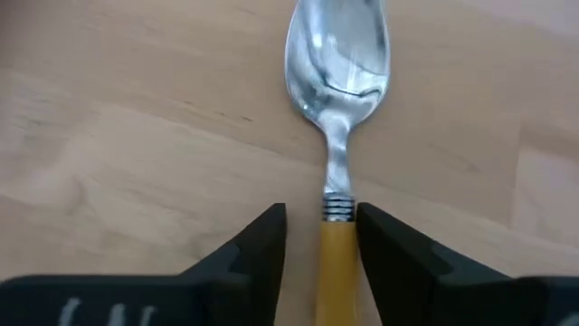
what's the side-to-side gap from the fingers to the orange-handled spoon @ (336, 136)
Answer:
7 millimeters right.
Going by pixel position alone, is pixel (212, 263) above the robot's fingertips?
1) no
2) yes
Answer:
1)
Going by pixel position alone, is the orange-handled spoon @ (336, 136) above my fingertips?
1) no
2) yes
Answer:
2)
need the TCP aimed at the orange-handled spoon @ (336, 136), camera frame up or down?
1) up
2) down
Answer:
1)
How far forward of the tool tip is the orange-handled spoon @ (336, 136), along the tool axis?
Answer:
10 millimeters.
